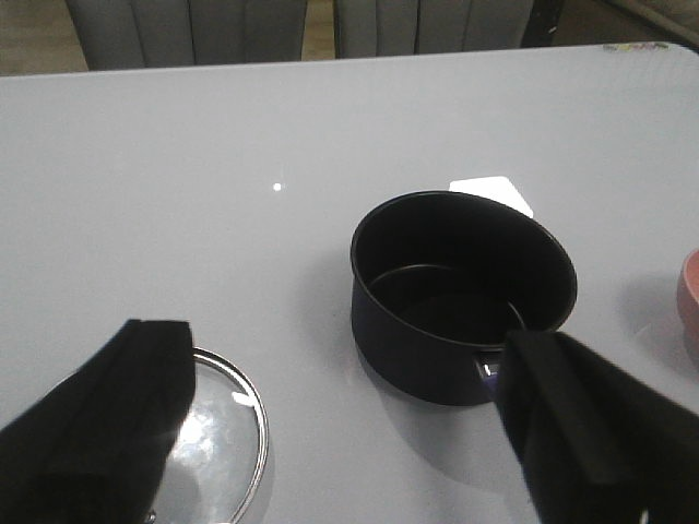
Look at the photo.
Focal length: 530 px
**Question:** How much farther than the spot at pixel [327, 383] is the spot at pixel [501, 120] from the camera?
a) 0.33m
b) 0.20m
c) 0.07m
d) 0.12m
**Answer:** a)

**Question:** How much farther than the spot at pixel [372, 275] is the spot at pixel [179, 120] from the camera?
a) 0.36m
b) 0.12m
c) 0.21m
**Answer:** c)

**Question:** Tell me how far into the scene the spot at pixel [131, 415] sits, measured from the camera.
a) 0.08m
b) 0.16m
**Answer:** a)

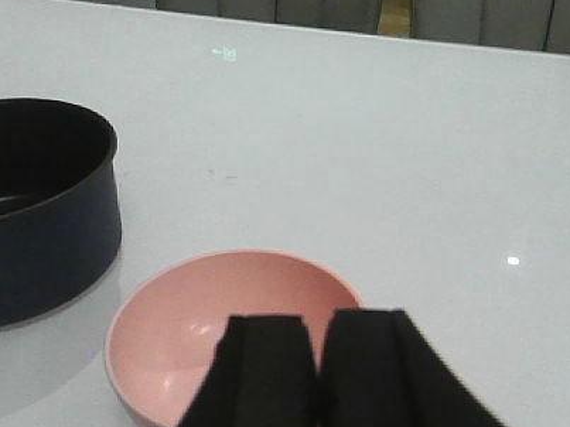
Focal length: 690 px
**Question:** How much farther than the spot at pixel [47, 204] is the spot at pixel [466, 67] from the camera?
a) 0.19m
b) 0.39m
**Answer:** b)

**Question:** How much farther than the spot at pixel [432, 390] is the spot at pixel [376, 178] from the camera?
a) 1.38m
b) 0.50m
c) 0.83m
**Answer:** b)

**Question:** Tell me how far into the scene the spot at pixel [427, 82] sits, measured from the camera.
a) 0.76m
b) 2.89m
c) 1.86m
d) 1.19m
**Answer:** a)

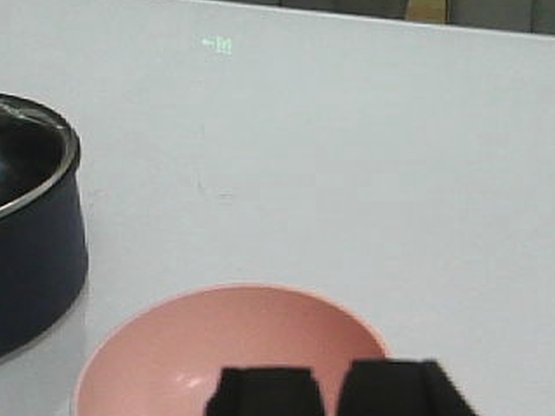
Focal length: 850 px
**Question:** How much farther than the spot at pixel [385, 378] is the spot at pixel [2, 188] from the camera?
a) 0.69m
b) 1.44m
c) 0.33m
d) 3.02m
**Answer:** c)

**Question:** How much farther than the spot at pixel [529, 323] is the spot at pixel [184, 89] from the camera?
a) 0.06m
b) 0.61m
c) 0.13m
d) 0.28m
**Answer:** d)

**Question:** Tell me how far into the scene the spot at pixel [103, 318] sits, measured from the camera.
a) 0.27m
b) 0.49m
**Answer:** b)

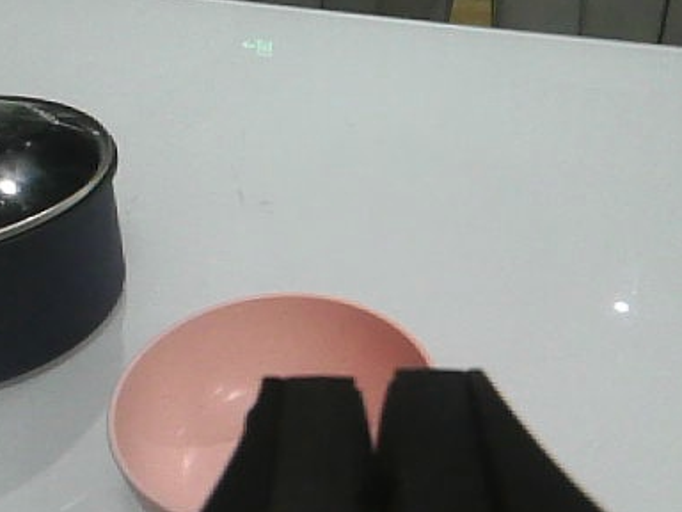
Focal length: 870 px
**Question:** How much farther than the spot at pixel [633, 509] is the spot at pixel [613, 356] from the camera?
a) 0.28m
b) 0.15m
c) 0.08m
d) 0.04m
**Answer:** c)

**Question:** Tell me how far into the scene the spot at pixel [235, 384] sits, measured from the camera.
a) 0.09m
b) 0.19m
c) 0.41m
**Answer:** c)

